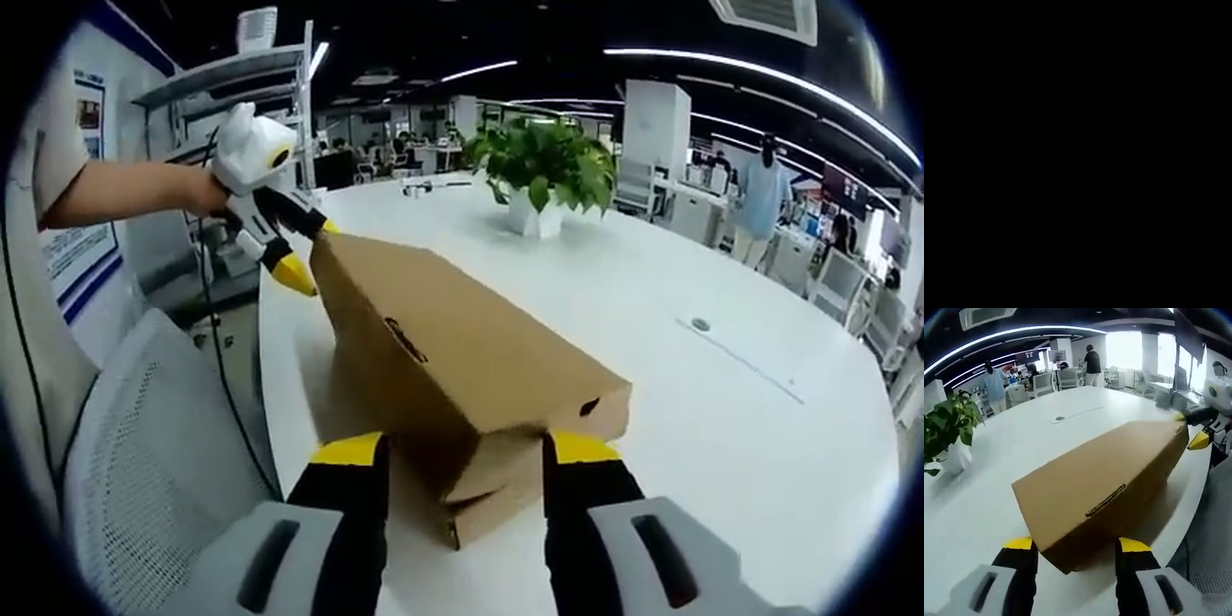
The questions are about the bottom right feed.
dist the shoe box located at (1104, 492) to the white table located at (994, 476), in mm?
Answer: 375 mm.
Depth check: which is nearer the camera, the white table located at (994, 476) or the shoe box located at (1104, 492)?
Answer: The shoe box.
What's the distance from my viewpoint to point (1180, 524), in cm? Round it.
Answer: 20 cm.
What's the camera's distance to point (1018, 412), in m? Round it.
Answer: 0.78 m.
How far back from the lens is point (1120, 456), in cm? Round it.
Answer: 14 cm.
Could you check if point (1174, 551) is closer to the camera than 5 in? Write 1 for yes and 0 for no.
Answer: 0
